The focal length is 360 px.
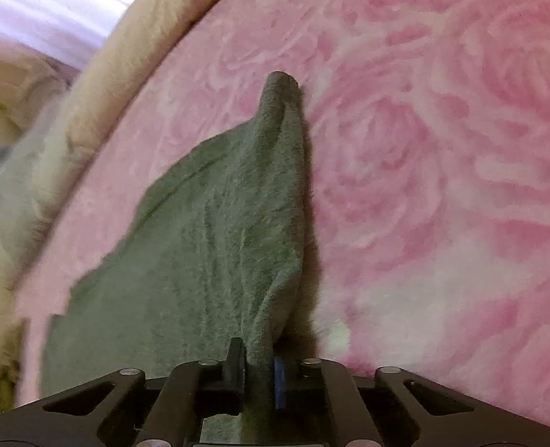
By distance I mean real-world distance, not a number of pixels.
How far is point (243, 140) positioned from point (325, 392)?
0.155m

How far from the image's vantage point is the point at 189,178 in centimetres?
24.0

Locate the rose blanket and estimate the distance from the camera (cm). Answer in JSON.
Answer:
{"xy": [498, 168], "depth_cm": 10.8}

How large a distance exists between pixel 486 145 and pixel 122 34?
25.76 inches

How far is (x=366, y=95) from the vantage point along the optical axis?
173mm

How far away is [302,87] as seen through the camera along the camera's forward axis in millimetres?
207

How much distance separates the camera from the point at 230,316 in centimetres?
15.6

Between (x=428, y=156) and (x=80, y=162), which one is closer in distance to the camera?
(x=428, y=156)

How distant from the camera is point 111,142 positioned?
621 millimetres

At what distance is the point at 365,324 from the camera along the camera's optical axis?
0.126m

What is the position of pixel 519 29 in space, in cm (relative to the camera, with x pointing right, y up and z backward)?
(10.9, 9.0, -11.4)

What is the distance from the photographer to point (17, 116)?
1.532 m

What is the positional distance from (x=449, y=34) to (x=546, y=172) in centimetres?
9.2

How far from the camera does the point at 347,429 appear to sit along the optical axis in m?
0.060

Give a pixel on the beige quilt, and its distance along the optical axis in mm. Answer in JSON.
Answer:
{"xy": [106, 86], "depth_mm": 590}

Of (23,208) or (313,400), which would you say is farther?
(23,208)

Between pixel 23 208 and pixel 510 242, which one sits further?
pixel 23 208

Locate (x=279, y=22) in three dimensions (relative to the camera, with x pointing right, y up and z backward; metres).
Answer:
(0.006, 0.186, -0.292)

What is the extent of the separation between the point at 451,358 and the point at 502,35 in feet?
0.455
